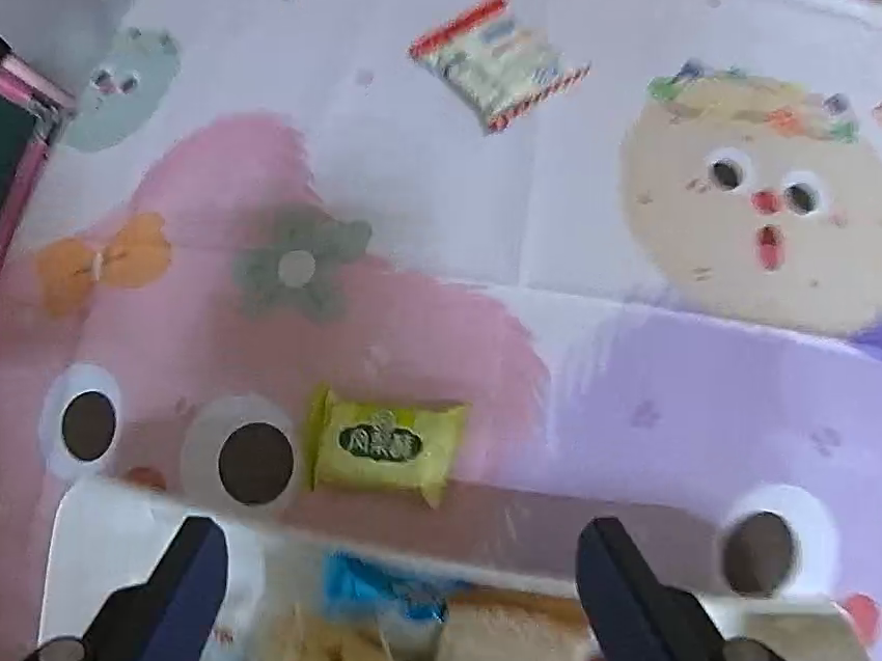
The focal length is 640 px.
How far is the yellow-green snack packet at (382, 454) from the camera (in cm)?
28.2
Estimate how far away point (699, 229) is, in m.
0.286
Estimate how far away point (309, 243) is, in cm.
32.8
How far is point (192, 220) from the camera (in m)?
0.350
